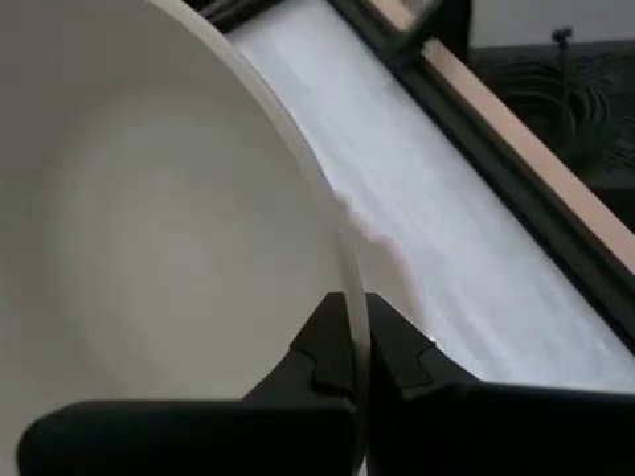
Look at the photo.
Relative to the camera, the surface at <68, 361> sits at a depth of 15 centimeters.
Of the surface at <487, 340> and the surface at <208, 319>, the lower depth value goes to the surface at <208, 319>.
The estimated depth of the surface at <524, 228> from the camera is 29 centimeters.
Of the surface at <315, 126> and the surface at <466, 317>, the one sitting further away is the surface at <315, 126>.
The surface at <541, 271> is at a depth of 28 centimeters.
